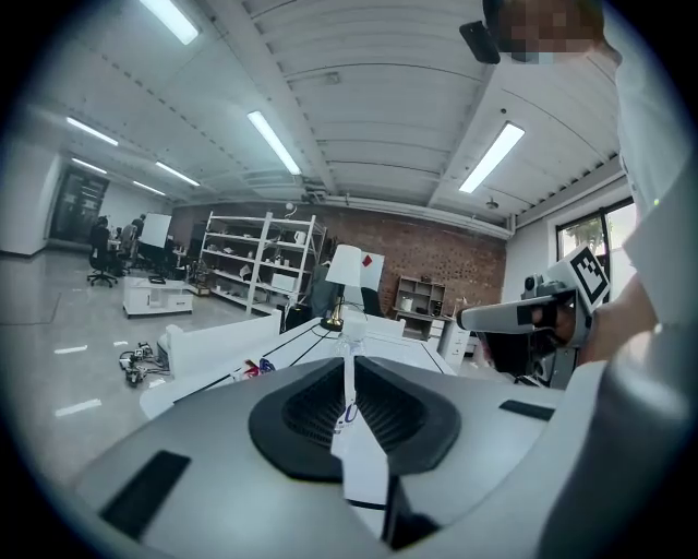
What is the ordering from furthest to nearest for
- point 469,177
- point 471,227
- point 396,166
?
point 471,227 → point 396,166 → point 469,177

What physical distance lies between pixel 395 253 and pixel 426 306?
1.172 metres

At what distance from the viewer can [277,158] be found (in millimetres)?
2458

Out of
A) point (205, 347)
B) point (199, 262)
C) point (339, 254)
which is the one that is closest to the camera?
point (205, 347)

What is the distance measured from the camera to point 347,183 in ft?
9.951

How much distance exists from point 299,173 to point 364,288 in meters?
2.039

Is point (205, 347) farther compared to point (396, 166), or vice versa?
point (396, 166)

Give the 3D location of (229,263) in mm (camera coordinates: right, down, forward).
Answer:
(-3126, -357, 3697)

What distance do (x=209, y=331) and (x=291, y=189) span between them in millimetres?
3484

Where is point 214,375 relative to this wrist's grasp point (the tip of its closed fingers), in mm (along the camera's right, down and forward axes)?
(-271, 135, 126)

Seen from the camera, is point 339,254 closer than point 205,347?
No

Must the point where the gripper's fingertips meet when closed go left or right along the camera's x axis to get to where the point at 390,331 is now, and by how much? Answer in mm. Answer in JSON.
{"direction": "right", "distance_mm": 220}

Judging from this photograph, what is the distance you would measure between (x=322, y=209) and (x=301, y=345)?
3450 millimetres

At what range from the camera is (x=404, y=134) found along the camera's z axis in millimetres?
1596

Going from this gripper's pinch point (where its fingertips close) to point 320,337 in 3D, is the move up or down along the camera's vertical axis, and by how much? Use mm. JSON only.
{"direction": "down", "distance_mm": 174}

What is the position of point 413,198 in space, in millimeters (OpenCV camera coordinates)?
(1279, -1601, 3012)

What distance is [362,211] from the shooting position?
3292 millimetres

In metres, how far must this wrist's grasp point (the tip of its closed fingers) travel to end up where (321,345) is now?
0.468

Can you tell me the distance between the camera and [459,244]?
115.30 inches

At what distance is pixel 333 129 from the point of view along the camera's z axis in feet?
5.638

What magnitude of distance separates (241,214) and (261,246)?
6.117 ft

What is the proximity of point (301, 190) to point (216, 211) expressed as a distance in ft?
10.357

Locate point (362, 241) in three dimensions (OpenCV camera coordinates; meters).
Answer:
(0.245, -0.718, 3.253)

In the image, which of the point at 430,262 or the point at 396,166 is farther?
the point at 430,262

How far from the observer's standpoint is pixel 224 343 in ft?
1.042

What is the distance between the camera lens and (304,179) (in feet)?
10.069

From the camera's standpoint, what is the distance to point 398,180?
258.7 centimetres
